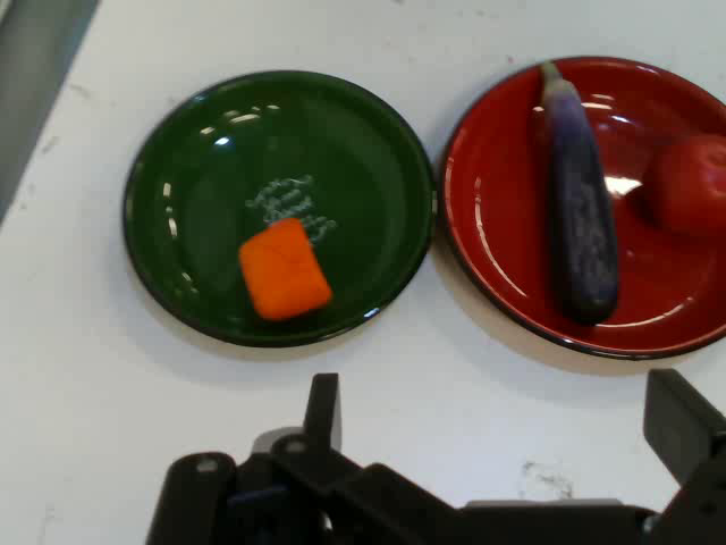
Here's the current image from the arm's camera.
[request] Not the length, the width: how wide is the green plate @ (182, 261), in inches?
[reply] 8.7
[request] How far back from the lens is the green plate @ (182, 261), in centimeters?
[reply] 49.2
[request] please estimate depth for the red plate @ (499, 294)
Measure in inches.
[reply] 18.4
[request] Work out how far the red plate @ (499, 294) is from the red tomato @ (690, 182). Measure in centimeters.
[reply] 15.4
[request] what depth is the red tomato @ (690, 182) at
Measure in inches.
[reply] 18.8
